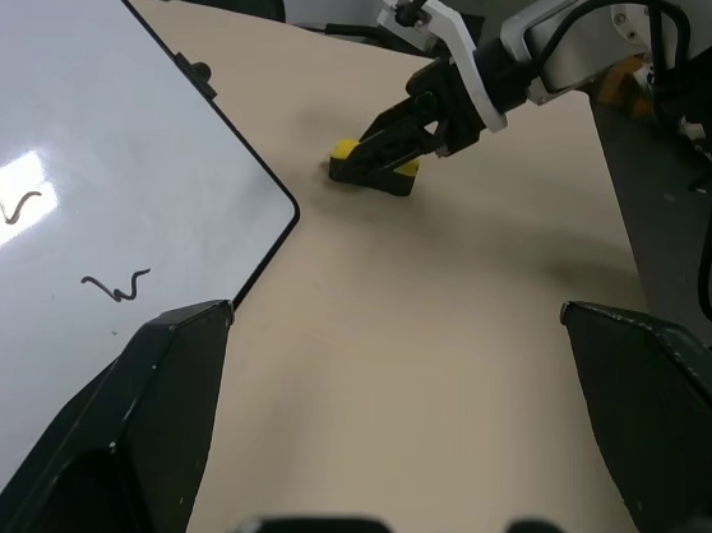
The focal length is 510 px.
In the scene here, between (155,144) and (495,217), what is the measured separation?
0.24 metres

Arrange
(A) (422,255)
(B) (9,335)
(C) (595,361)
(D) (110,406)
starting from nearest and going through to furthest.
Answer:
(D) (110,406)
(C) (595,361)
(B) (9,335)
(A) (422,255)

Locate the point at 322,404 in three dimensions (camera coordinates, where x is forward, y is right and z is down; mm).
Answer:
(240, -16, 67)

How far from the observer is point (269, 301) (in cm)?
28.7

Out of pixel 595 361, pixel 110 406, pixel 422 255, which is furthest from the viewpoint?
pixel 422 255

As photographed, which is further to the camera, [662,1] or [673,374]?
[662,1]

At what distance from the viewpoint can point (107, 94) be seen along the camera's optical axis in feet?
0.85

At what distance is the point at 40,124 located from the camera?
0.738 ft

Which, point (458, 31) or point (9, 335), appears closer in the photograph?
point (9, 335)

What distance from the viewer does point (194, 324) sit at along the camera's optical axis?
0.267 feet

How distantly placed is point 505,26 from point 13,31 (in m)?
0.26

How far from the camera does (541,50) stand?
0.29 meters

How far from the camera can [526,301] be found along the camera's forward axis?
32.0 cm

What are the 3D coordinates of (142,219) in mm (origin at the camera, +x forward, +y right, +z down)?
(253, -107, -23)

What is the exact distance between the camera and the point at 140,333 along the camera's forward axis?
0.07 m

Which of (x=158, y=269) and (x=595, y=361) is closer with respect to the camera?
(x=595, y=361)

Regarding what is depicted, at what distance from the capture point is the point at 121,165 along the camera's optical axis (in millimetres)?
254

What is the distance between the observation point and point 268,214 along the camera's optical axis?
329 millimetres

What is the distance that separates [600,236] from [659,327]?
345 millimetres

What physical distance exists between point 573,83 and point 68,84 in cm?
27.9

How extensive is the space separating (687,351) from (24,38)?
0.930ft

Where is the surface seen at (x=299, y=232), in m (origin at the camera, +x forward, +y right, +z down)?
(0.340, -0.038, -0.023)

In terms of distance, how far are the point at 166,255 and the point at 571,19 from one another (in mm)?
251
